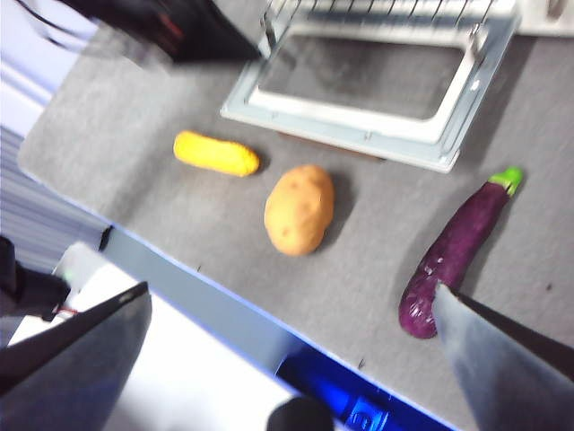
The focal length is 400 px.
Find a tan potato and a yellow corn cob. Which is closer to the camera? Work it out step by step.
Tan potato: at (301, 197), depth ~ 37.9 cm
Yellow corn cob: at (198, 150), depth ~ 49.9 cm
Comparison: 37.9 < 49.9
Answer: tan potato
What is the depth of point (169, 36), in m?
0.302
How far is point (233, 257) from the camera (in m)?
0.459
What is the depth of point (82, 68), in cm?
78.3
